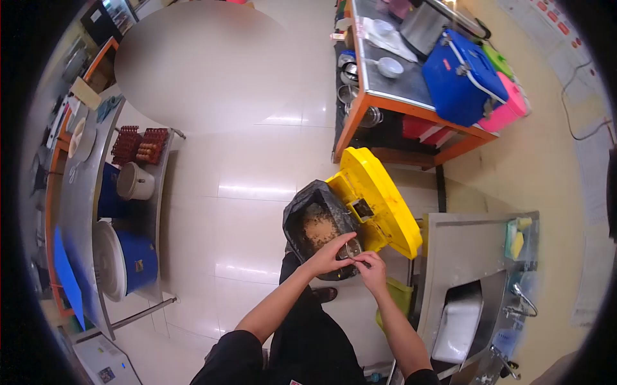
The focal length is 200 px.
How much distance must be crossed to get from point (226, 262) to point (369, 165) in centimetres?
120.2

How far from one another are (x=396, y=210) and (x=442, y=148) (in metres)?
1.130

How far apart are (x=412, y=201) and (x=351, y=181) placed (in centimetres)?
100.9

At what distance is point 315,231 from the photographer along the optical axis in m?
1.086

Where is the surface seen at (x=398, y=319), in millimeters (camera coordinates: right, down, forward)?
(192, 316, 393)

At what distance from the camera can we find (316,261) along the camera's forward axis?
0.518 metres

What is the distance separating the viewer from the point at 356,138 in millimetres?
1402

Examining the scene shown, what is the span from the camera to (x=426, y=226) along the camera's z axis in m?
0.557

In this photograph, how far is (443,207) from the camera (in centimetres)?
143.6

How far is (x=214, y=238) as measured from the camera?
122.7 centimetres

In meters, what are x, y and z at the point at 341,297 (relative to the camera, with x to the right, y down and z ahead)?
(0.153, 0.786, 1.326)

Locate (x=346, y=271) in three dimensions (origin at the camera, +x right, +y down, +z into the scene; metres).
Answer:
(0.110, 0.346, 0.816)

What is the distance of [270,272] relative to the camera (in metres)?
1.248

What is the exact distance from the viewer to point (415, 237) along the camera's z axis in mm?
500

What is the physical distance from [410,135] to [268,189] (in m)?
1.162

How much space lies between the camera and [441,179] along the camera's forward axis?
57.48 inches

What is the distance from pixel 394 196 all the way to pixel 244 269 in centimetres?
114.1
